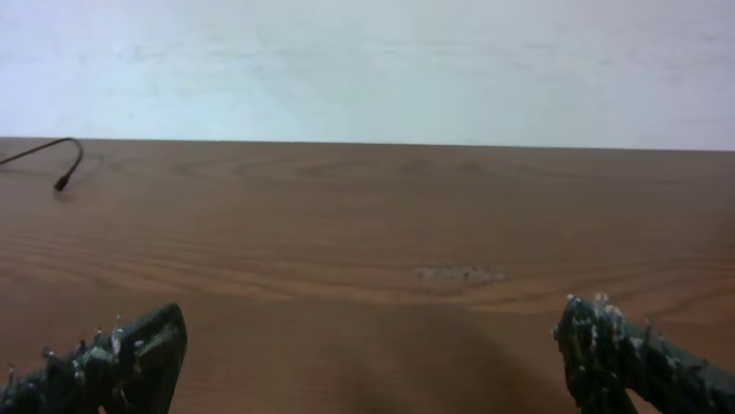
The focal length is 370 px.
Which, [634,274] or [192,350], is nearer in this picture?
[192,350]

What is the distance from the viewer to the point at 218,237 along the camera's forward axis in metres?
0.410

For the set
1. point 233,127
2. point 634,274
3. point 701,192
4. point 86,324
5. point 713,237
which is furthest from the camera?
point 233,127

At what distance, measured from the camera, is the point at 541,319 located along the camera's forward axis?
12.11 inches

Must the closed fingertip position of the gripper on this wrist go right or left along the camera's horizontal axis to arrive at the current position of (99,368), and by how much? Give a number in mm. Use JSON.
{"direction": "left", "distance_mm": 48}

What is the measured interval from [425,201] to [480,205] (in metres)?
0.067

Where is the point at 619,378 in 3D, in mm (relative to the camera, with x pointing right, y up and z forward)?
(52, -35, 74)

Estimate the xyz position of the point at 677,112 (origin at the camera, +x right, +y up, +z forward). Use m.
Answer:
(0.471, 0.140, 0.555)

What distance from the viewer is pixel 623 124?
0.572 meters

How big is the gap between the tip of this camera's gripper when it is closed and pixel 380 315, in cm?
22.8

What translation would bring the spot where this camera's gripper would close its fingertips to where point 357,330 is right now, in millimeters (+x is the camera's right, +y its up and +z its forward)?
(-5, -67, 207)

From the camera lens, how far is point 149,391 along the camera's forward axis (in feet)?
0.275

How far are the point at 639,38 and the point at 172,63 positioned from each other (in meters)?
0.685

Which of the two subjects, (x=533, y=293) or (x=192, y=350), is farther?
(x=533, y=293)

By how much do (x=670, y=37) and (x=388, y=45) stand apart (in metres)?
0.385

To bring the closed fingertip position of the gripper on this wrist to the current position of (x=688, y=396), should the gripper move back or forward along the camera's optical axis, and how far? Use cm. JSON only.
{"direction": "back", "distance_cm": 3.7}

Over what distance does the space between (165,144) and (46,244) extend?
0.892ft

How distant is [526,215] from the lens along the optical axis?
43.7cm

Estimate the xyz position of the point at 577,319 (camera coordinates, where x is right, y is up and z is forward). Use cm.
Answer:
(5.0, -2.7, 8.7)

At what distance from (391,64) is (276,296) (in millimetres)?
384

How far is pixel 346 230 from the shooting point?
419mm

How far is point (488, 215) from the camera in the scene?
439 mm

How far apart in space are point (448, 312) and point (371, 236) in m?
0.125

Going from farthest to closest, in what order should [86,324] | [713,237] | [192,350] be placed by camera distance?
[713,237] > [86,324] > [192,350]

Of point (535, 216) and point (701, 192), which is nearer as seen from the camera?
point (535, 216)

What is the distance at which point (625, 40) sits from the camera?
0.513 meters

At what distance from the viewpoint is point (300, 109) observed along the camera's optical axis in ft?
1.977
